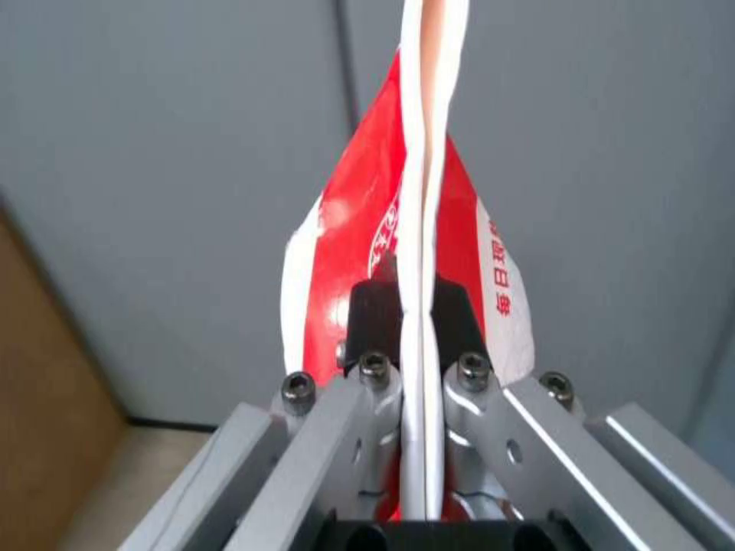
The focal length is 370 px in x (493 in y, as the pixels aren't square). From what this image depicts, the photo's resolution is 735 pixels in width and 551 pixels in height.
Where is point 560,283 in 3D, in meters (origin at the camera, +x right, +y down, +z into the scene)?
(0.226, 0.008, 0.435)

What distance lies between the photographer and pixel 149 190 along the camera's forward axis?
482 millimetres

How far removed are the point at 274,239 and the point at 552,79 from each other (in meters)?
0.338

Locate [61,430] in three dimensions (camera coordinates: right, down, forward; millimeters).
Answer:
(-521, 200, 629)

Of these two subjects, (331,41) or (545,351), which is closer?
(331,41)

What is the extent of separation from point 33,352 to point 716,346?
37.66 inches

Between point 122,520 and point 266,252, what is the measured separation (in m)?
0.467

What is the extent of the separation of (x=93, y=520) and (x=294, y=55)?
696mm

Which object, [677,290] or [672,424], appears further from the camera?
[672,424]

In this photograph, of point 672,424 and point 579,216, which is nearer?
point 579,216

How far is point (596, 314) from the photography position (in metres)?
0.446

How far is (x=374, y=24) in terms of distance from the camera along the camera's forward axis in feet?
1.112

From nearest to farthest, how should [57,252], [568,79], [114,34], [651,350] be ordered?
[568,79] → [114,34] → [651,350] → [57,252]

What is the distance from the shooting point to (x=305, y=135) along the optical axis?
1.326ft

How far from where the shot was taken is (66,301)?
24.94 inches

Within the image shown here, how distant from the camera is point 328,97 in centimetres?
38.0

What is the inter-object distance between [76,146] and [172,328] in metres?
0.242

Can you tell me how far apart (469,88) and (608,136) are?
13.5cm

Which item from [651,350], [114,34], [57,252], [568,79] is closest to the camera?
[568,79]

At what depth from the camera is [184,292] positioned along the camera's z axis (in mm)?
566

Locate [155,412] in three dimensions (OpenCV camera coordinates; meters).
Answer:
(-0.433, 0.211, 0.755)

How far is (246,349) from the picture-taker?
23.74 inches

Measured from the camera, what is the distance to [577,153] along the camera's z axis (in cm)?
36.0
